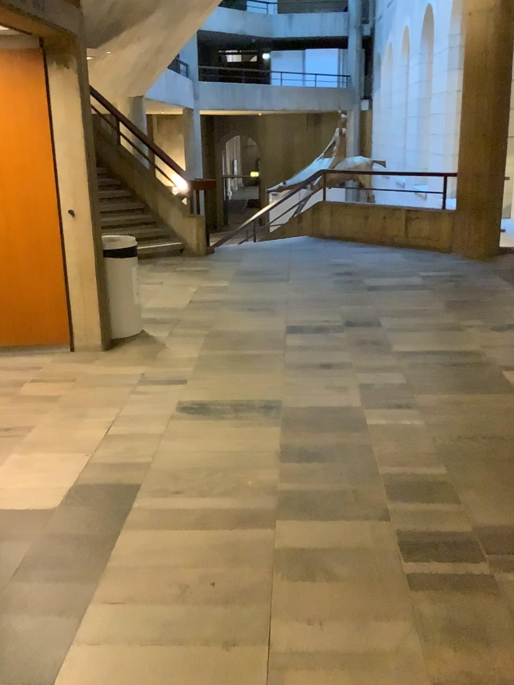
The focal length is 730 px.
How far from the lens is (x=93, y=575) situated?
2.57 metres

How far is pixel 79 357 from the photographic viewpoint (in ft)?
16.3

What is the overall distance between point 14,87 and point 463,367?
340 cm

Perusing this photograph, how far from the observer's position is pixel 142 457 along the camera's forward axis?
11.4ft

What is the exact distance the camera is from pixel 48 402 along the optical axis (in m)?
4.18

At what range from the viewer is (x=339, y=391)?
4.27 metres

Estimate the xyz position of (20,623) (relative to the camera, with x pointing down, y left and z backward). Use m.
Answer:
(0.88, 0.73, -2.31)

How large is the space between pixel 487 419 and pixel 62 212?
9.91ft

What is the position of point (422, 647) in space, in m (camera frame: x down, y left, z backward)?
(0.89, -0.48, -2.16)

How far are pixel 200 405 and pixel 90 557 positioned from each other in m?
1.52

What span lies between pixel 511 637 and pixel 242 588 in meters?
0.85

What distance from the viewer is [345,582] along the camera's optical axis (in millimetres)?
2487

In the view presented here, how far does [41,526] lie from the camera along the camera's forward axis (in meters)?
2.88

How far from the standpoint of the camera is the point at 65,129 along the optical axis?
483cm

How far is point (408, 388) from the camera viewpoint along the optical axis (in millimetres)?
4305

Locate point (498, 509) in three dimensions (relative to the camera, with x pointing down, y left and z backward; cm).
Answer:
(67, -97, -295)

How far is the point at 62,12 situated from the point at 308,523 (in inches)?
125

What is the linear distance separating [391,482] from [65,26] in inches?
123
